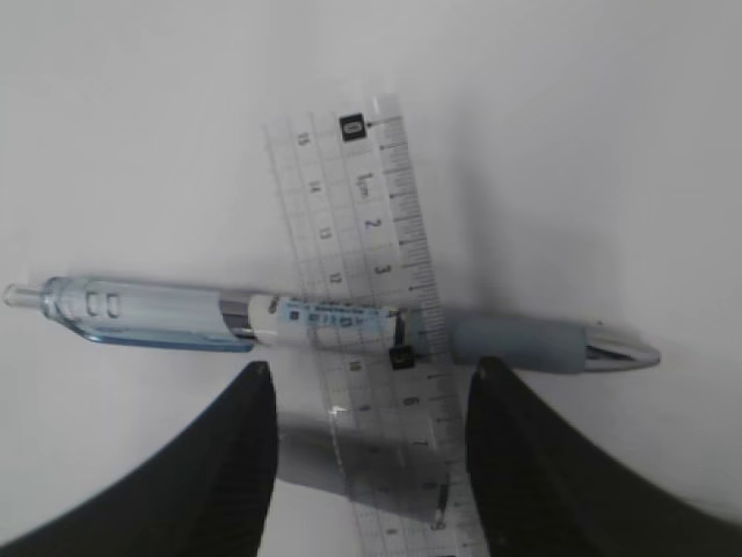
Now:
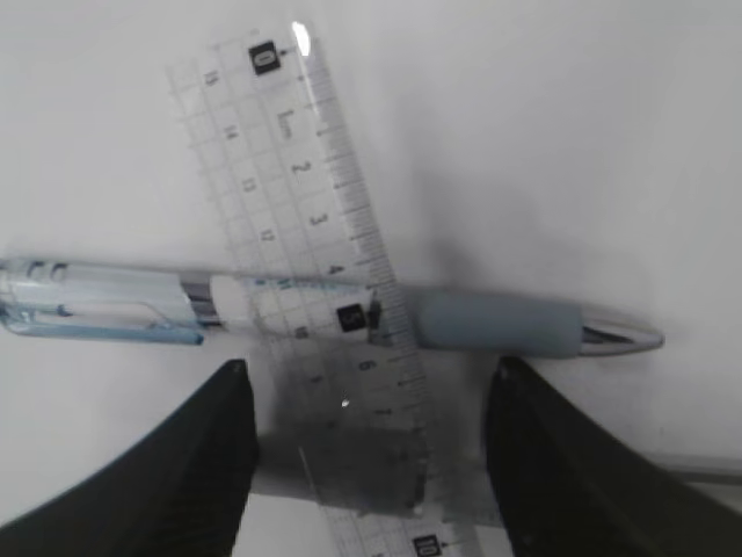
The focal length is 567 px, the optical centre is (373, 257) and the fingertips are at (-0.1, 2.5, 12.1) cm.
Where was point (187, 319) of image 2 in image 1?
[221, 332]
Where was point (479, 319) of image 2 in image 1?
[498, 338]
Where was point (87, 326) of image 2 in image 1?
[138, 336]
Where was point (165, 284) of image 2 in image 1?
[202, 302]
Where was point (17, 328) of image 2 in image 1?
[88, 336]
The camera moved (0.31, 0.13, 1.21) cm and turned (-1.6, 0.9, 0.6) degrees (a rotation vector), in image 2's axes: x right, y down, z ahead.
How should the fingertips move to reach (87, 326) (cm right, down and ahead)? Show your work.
In image 1: (138, 336)
Lens distortion: small
Corrected for the turn = (138, 336) rotated by (1.6, -0.9, -0.6) degrees = (129, 323)
Parallax in x = 129 - 87 = 42 px
Pixels from centre = 129 - 373 = -244 px
Depth = (focal length × move right - pixels from centre × move ahead) / parallax = (567 × 0.31 - (-244) × 1.21) / 42 = (175.77 - (-295.24)) / 42 = 471.01 / 42 = 11.2 cm
Right of the camera = (x - centre x) × depth / focal length = (87 - 373) × 11.2 / 567 = -5.6 cm
Down from the camera = (y - centre y) × depth / focal length = (326 - 257) × 11.2 / 567 = 1.4 cm
From the fingertips = (right, down, depth) - fingertips = (-5.6, 1.4, 11.2) - (-0.1, 2.5, 12.1) = (-5.5, -1.1, -0.9) cm
Would closing now pinch that exact spot? no
